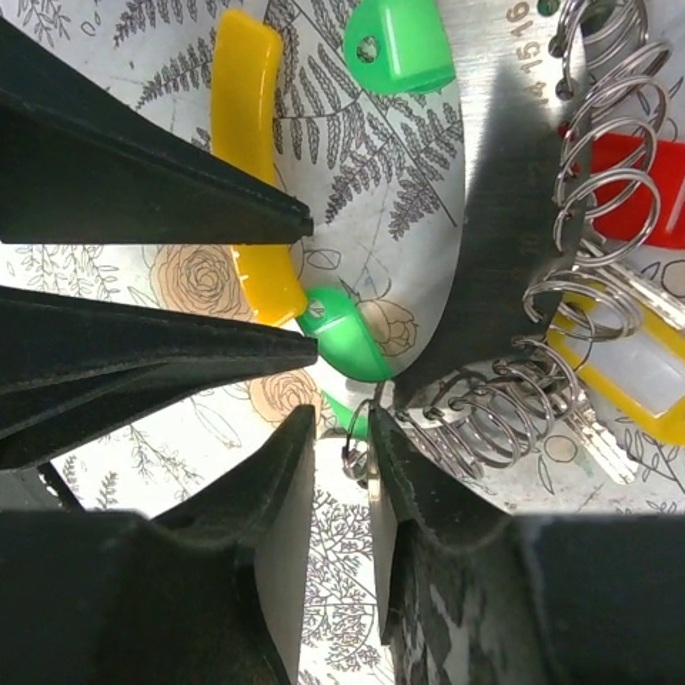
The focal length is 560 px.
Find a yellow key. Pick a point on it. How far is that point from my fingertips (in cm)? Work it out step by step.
Where the fingertips would meet: at (340, 418), depth ≈ 14.9 cm
Yellow key: at (682, 400), depth ≈ 13.1 cm
Ahead = object depth - fingertip depth = 13.1 - 14.9 = -1.8 cm
Right of the fingertips ≈ 8.1 cm
Down from the fingertips ≈ -0.6 cm
Straight-line distance = √(ahead² + right² + down²) = √((-1.8)² + 8.1² + (-0.6)²) = 8.3 cm
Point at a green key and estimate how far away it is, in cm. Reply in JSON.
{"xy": [397, 46], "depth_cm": 12.6}
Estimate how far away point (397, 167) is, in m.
0.141
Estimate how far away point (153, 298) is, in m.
0.181
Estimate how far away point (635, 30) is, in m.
0.115
